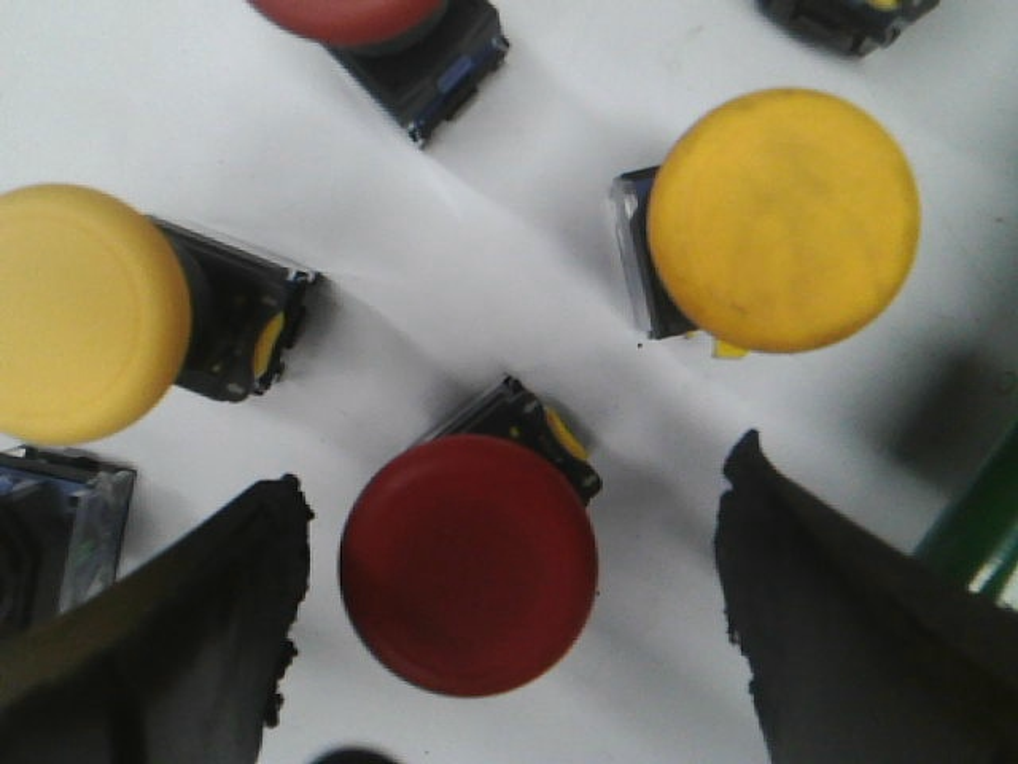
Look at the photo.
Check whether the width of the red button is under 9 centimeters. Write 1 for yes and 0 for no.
1
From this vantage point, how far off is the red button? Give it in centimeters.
11.3 centimeters.
